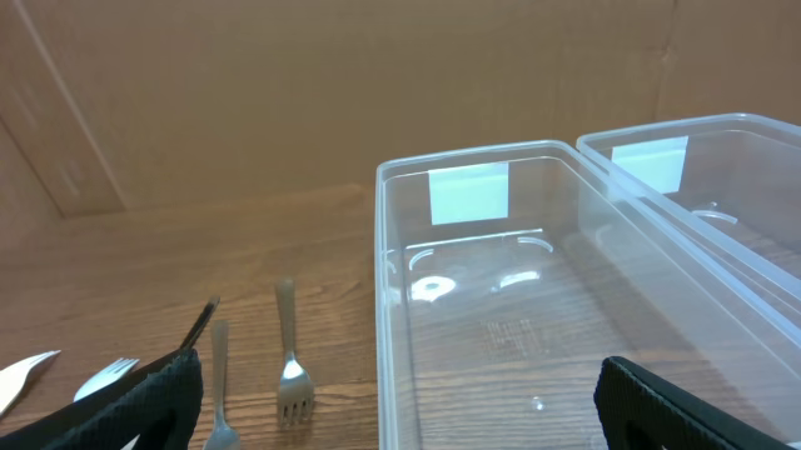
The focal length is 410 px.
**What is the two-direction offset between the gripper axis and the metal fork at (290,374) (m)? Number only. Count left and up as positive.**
[0.083, -0.164]

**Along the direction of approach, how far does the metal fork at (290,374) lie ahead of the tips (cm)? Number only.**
15.5

